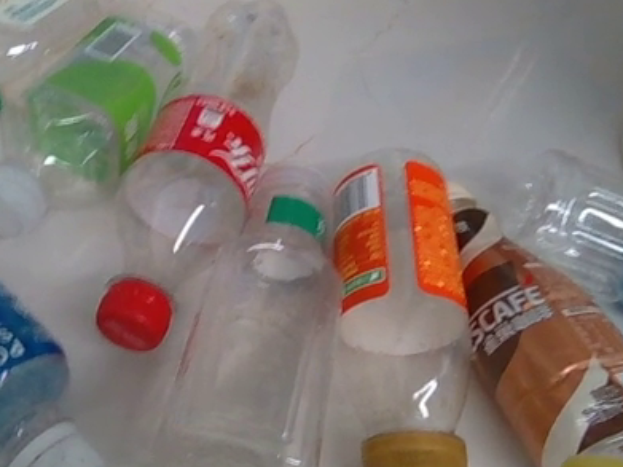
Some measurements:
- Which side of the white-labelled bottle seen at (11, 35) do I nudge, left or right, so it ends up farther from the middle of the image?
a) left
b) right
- b) right
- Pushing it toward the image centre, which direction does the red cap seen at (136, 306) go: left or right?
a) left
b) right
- b) right
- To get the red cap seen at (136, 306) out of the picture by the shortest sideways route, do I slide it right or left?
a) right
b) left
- b) left
